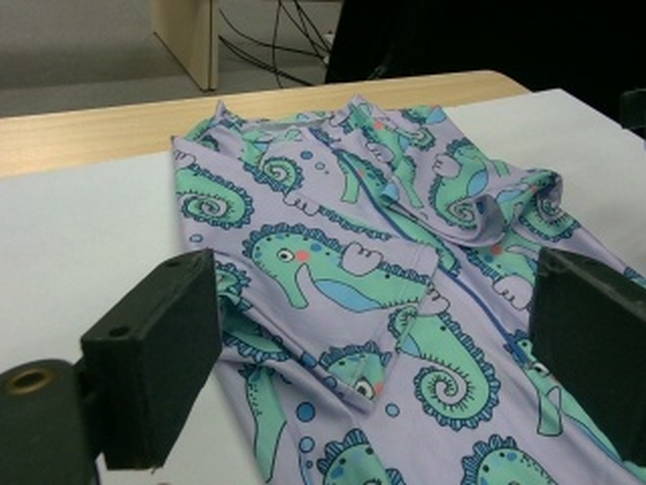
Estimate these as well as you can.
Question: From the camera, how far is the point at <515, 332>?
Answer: 23.3 centimetres

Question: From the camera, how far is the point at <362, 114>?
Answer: 35.5 centimetres

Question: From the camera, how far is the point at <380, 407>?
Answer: 19.5 centimetres

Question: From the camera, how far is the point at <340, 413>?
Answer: 18.2 centimetres

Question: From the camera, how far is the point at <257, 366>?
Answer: 19.5 centimetres

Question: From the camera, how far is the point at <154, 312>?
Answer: 7.3 centimetres

